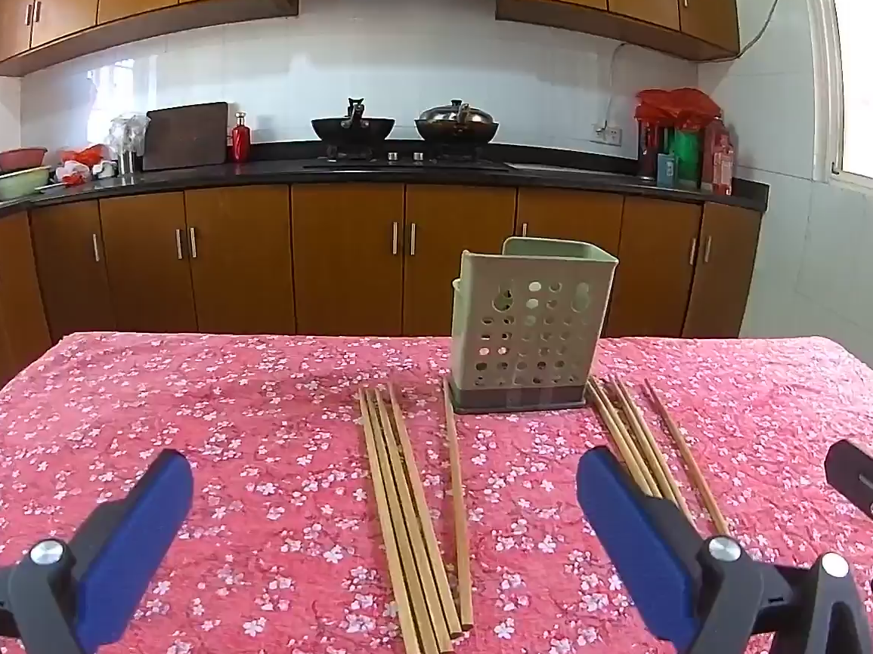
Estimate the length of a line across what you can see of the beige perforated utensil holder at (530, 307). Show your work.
Actual size ~ 15.3 cm
Edge pixels: (528, 409), (537, 239)
Size in pixels = sqrt((537 - 528)**2 + (409 - 239)**2) = 170 px
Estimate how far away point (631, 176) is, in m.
1.849
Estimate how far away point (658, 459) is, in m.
0.312
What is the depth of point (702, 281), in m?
1.564
